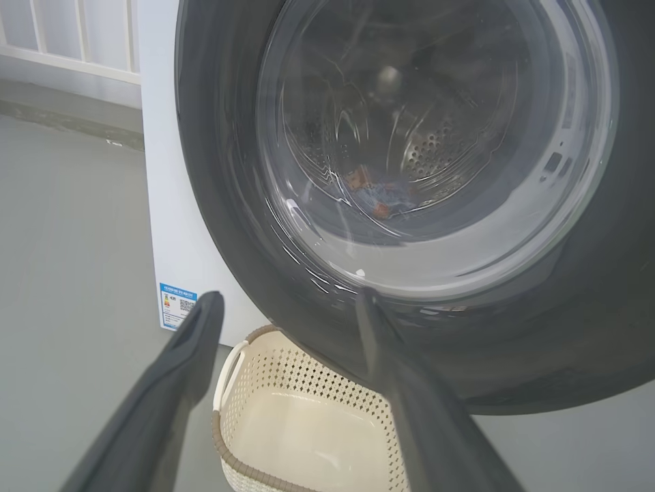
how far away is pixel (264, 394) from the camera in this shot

About 56.0 centimeters.

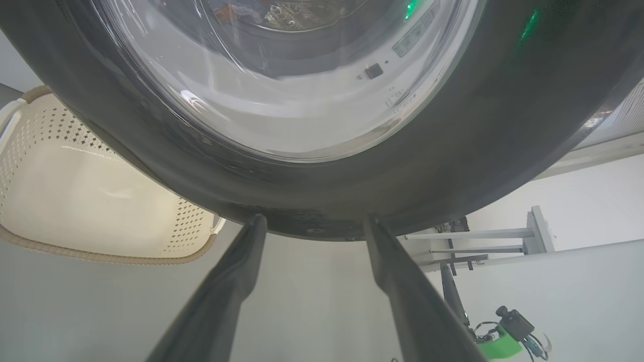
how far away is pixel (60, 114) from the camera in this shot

About 32.1 centimeters.

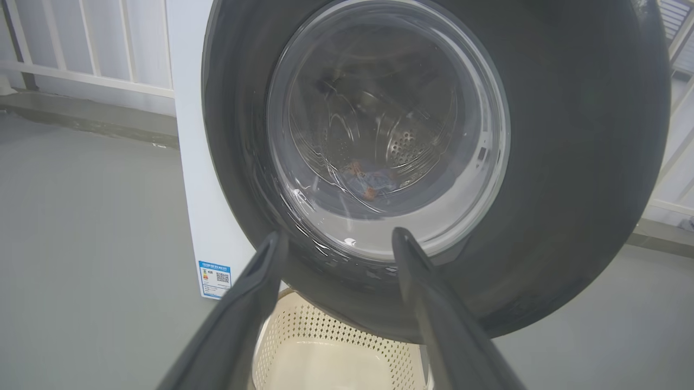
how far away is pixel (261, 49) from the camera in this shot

About 33.6 centimeters.

